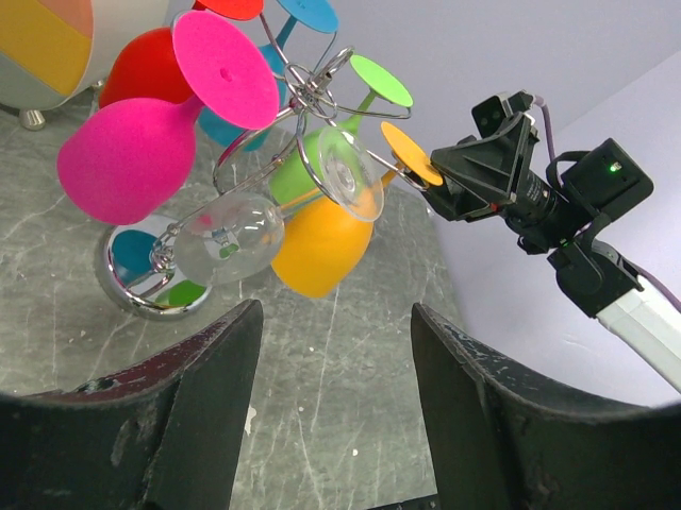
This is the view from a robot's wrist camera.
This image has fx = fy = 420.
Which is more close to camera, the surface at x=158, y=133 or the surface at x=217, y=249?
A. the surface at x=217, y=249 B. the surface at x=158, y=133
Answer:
B. the surface at x=158, y=133
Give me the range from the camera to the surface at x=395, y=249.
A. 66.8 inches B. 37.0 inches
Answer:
B. 37.0 inches
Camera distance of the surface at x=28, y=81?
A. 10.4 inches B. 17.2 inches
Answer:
B. 17.2 inches
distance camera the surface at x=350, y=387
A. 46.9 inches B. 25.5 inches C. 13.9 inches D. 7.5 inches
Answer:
B. 25.5 inches
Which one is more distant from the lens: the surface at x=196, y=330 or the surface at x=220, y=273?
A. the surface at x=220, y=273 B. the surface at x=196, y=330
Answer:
B. the surface at x=196, y=330
